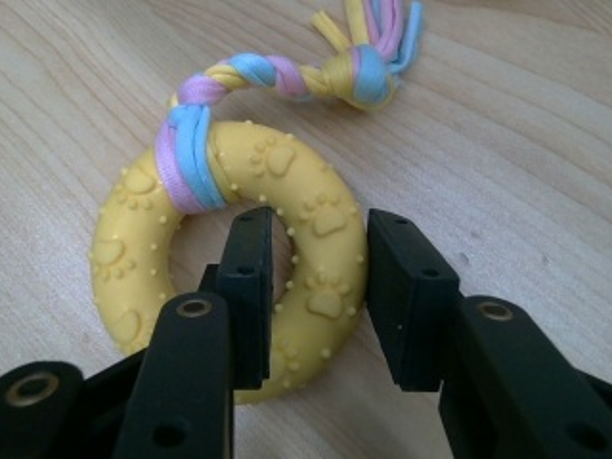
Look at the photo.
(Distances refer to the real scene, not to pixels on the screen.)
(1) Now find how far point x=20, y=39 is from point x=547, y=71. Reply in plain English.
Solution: The distance separating point x=547, y=71 and point x=20, y=39 is roughly 17.1 centimeters.
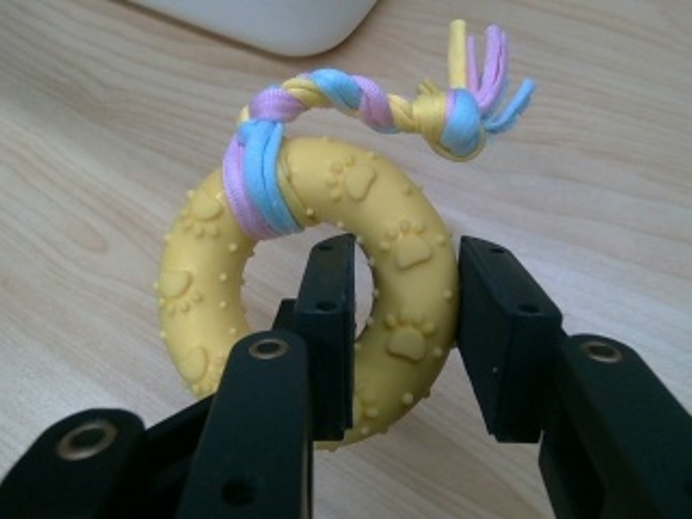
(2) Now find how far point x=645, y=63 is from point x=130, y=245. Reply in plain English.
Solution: The distance separating point x=130, y=245 and point x=645, y=63 is roughly 24.1 centimeters.
